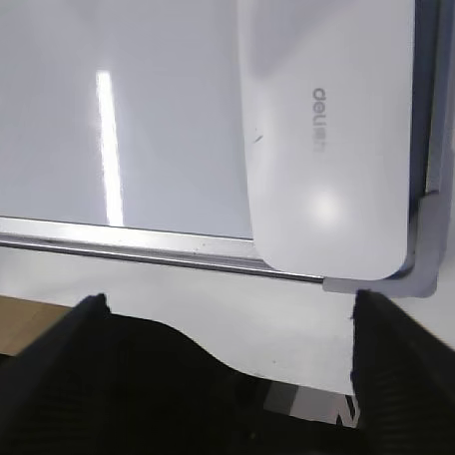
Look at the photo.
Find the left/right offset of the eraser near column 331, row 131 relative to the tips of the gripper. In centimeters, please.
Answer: I need to move sideways to line up with the eraser near column 331, row 131, and the move is 4.0 centimeters right.
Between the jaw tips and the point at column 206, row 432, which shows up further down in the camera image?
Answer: In the camera image, the point at column 206, row 432 appears further down.
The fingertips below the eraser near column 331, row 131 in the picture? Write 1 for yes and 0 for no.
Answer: 1.
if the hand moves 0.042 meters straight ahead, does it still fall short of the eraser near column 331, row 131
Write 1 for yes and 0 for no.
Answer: 1
